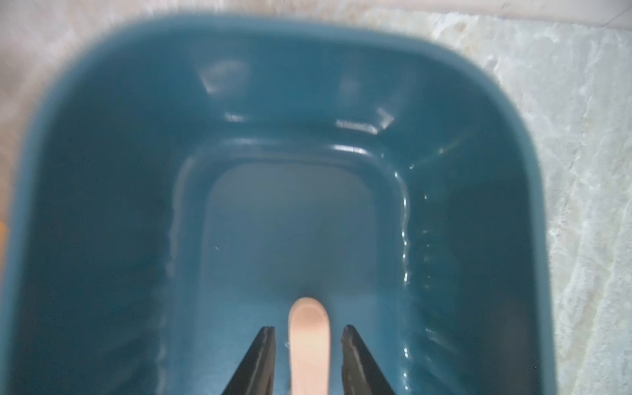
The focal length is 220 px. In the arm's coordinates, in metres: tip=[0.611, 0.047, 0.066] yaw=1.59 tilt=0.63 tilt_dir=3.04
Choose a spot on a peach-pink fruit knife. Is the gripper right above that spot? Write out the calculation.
Peach-pink fruit knife: at (310, 341)
Going straight down, the gripper lands at: (304, 318)
Gap right in the picture ≈ 0.003 m
Gap up in the picture ≈ -0.010 m
Picture right, in the arm's axes = (cos(yaw), sin(yaw)) = (cos(1.59), sin(1.59)) = (-0.019, 1.000)
Picture up, in the arm's axes = (-sin(yaw), cos(yaw)) = (-1.000, -0.019)
Move = gap right · picture right + gap up · picture up = 0.003 · (-0.019, 1.000) + (-0.010) · (-1.000, -0.019) = (0.010, 0.003) m
Target = tip + move = (0.611, 0.047) + (0.010, 0.003) = (0.621, 0.050) m
Distance to move = √(0.010² + 0.003²) = 0.010 m
Lined up (within 0.02 m)? 0.010 < 0.02, so yes
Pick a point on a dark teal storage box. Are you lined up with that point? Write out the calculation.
Dark teal storage box: at (102, 204)
Going straight down, the gripper lands at: (304, 318)
Gap right in the picture ≈ -0.081 m
Gap up in the picture ≈ 0.050 m
Picture right, in the arm's axes = (cos(yaw), sin(yaw)) = (cos(1.59), sin(1.59)) = (-0.019, 1.000)
Picture up, in the arm's axes = (-sin(yaw), cos(yaw)) = (-1.000, -0.019)
Move = gap right · picture right + gap up · picture up = -0.081 · (-0.019, 1.000) + 0.050 · (-1.000, -0.019) = (-0.048, -0.082) m
Target = tip + move = (0.611, 0.047) + (-0.048, -0.082) = (0.563, -0.035) m
Distance to move = √((-0.048)² + (-0.082)²) = 0.095 m
Lined up (within 0.02 m)? 0.095 ≥ 0.02, so no
